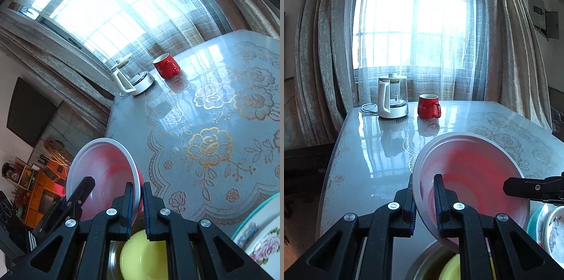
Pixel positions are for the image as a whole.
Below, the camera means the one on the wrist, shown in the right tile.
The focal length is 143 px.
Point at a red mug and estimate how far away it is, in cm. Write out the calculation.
Position in the image: (428, 109)
Edge pixels: (417, 106), (440, 106)
Size in pixels = 440 − 417 = 23 px
Real size ≈ 9.4 cm
Distance from the camera = focal length × real size ÷ size in pixels = 143 × 9.4 ÷ 23 = 58.4 cm
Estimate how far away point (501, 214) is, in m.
0.067
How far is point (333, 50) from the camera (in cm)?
58.8
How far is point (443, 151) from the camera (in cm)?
15.1
